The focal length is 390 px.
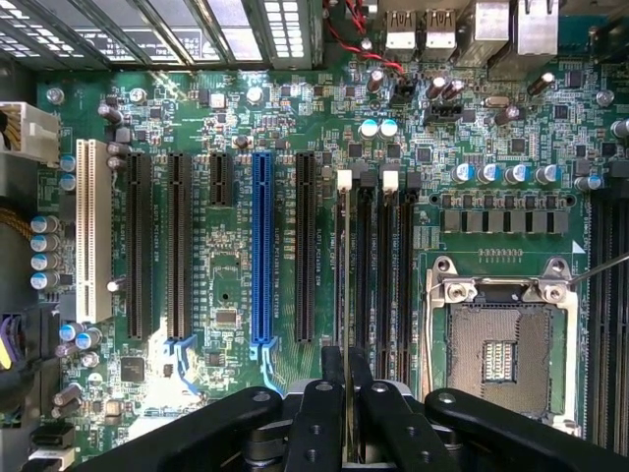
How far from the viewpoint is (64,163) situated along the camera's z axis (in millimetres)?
186

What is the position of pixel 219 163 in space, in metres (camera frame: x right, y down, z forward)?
(-0.045, -0.037, 0.185)

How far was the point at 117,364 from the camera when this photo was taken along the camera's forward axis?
0.194 metres

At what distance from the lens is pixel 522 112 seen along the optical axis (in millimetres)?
187

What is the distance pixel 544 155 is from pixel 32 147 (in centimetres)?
24.2

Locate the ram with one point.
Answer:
[347, 324]

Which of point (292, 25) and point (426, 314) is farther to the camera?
point (426, 314)

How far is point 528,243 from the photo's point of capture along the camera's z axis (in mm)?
188

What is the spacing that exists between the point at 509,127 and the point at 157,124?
0.173m

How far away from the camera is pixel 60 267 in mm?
192

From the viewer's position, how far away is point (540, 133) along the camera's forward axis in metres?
0.187

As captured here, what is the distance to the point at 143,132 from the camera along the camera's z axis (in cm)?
19.1

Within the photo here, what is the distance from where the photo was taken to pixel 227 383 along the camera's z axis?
7.61 inches

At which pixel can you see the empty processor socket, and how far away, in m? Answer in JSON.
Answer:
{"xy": [499, 344], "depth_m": 0.188}

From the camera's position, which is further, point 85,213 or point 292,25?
point 85,213

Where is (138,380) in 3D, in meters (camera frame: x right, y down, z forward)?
(-0.089, 0.070, 0.194)

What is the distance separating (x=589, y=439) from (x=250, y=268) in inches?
7.36

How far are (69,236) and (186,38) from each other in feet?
0.367

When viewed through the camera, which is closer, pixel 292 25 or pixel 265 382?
pixel 292 25
